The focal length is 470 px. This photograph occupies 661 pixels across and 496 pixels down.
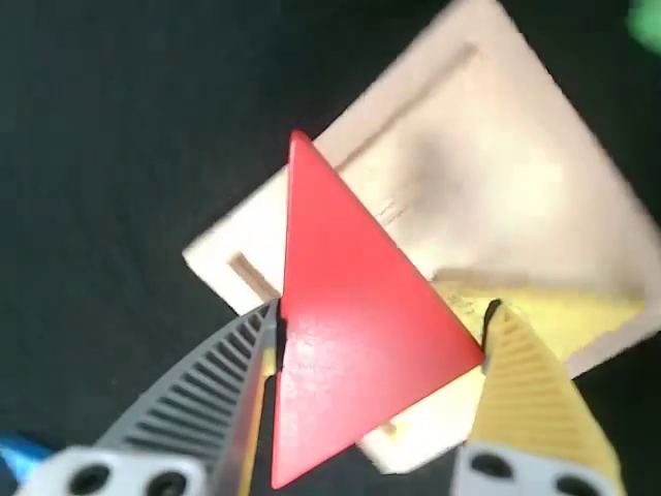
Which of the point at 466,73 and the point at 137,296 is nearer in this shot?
the point at 466,73

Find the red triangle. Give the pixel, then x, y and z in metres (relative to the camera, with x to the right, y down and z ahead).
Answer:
[351,300], at (0.008, 0.015, 0.118)

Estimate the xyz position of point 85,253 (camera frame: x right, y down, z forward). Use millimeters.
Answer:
(-79, 4, 160)

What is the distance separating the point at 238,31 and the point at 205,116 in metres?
0.026

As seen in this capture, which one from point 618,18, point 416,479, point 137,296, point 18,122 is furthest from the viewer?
point 416,479

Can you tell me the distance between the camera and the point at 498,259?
0.150 metres

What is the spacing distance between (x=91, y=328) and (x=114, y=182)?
58 mm

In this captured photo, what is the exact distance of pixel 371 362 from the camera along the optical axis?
12.3 centimetres

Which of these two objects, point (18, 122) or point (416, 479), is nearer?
point (18, 122)

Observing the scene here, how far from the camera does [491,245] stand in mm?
148

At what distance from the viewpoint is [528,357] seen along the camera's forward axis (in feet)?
0.340

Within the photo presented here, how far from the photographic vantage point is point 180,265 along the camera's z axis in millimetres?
160

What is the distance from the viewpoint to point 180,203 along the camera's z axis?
15.1cm

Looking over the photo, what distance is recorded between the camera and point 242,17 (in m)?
0.129

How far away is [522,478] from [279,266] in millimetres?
100

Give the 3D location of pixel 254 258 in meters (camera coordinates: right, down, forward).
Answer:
(-0.021, 0.006, 0.153)

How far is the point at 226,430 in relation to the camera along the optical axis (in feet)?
0.271

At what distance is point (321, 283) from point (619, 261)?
0.098m
